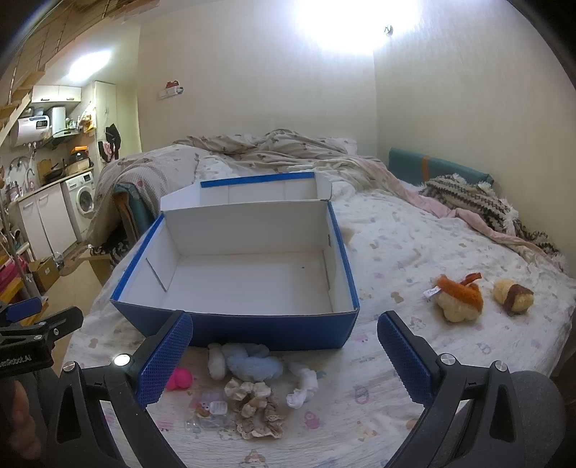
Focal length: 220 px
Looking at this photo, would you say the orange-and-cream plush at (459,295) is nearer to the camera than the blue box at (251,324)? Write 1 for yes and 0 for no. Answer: 0
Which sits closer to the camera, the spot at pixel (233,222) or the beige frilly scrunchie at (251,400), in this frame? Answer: the beige frilly scrunchie at (251,400)
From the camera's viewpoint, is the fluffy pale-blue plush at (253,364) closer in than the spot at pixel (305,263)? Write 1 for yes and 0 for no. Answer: 1
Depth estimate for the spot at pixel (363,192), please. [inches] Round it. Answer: approx. 42 in
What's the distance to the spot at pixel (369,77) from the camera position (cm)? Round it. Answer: approx. 142 cm
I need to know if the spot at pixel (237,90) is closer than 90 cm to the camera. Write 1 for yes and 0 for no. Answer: 0
